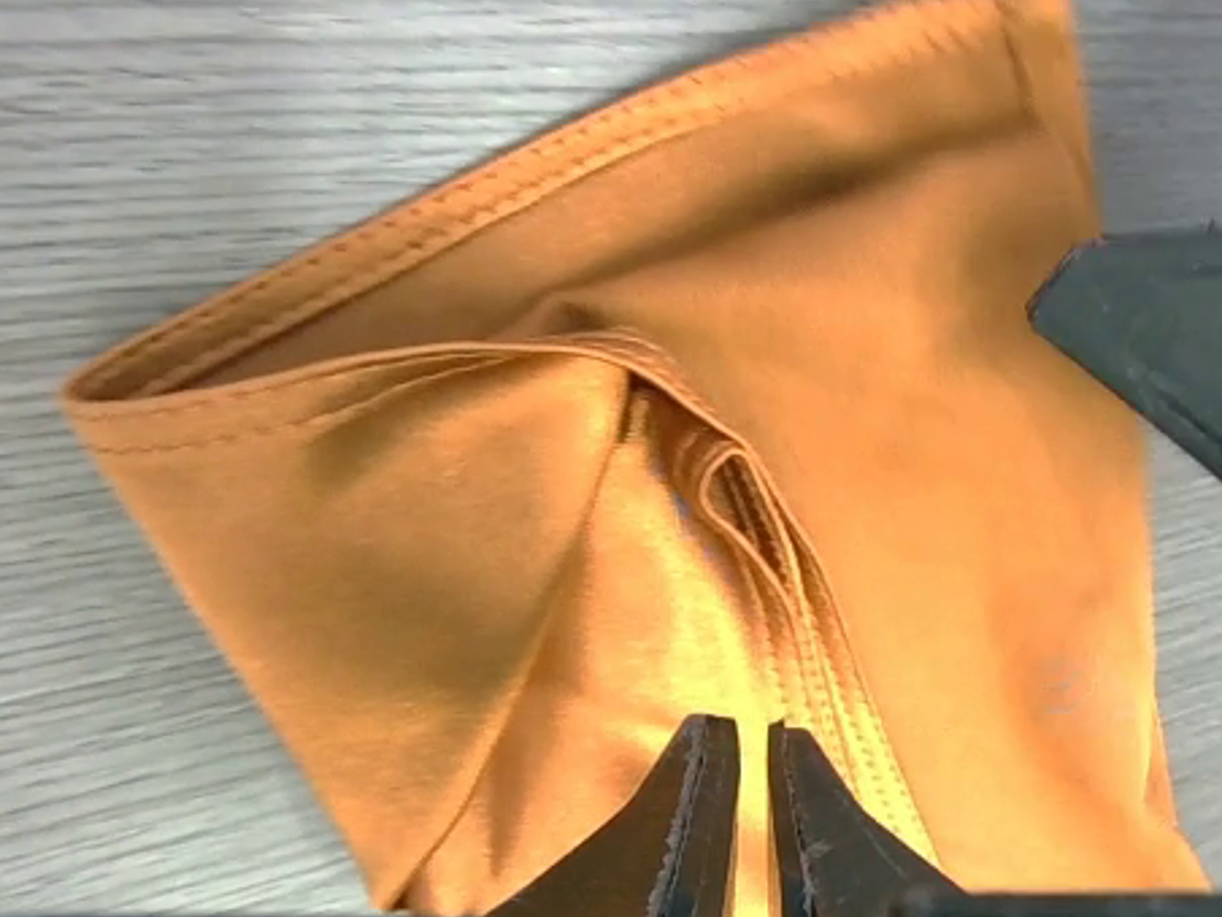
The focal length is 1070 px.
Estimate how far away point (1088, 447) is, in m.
0.21
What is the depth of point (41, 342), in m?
0.13
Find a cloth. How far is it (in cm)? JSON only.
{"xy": [674, 417], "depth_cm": 16.3}
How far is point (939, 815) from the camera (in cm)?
22.5
